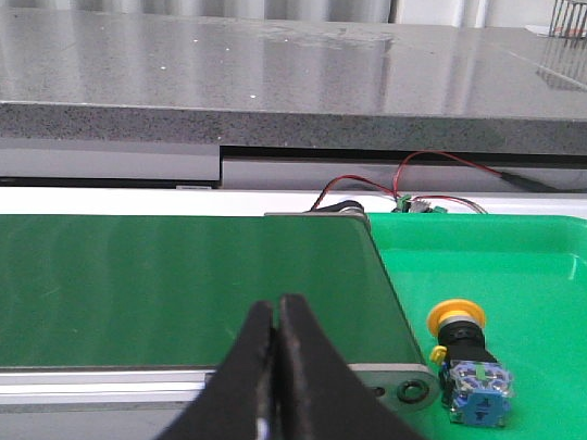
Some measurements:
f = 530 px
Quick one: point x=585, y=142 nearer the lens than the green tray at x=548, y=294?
No
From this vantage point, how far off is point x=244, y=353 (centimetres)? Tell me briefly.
Point x=244, y=353 appears at a camera distance of 8.9 cm.
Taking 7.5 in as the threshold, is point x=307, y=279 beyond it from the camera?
Yes
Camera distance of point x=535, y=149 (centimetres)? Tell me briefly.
Point x=535, y=149 has a depth from the camera of 57.1 cm.
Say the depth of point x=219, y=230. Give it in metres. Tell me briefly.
From where the picture was taken, point x=219, y=230 is about 0.372 m away.
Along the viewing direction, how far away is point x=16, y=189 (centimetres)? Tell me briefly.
From the lens, point x=16, y=189 is about 55.1 cm away.
